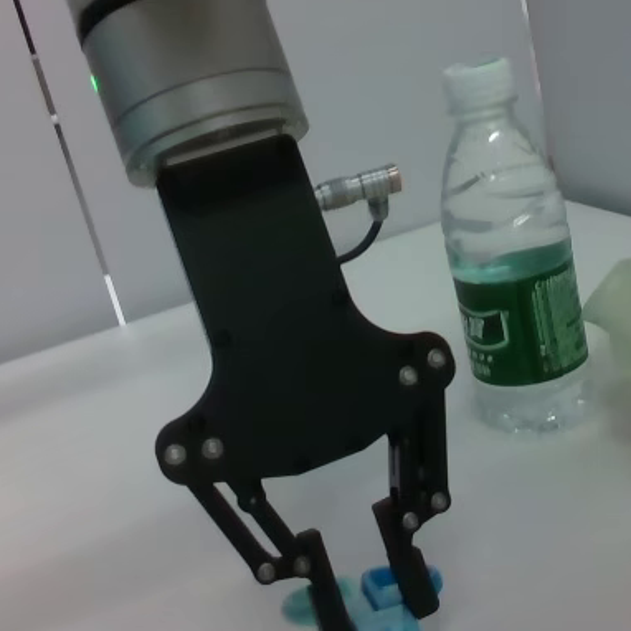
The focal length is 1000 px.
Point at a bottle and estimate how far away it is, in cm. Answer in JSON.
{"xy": [504, 223], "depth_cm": 45.4}
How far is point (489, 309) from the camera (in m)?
0.467
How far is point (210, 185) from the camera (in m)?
0.279
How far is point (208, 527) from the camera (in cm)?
46.9
